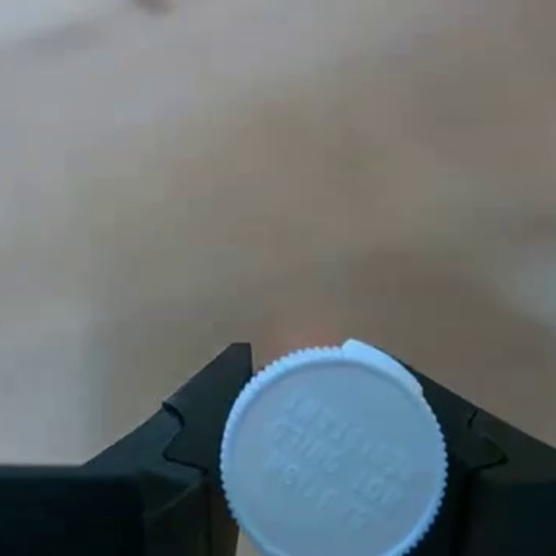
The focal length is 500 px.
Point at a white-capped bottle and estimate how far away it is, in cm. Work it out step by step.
Position in the image: (332, 453)
Opposite edges: (221, 447), (445, 447)
Size in pixels = 445 - 221 = 224 px
Actual size ~ 2.5 cm
Depth = focal length * actual size / size in pixels = 500 * 2.5 / 224 = 5.6 cm
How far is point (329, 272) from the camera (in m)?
0.12
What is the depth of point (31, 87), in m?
0.13
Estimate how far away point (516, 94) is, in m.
0.12
